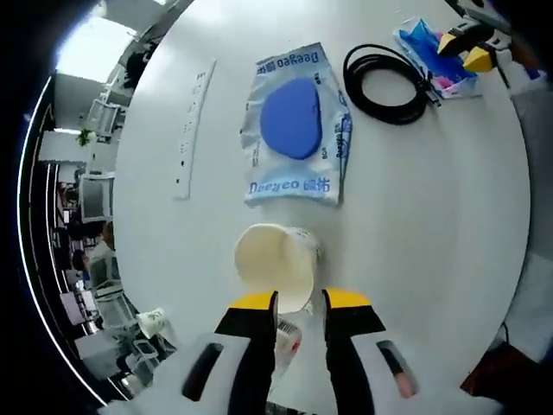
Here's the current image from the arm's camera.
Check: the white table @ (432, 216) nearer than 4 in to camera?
nope
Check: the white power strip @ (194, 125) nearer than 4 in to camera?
nope
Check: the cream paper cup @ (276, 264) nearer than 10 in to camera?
yep
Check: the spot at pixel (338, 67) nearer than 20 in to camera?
yep
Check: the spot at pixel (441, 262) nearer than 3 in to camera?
nope
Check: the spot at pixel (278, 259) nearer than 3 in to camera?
nope
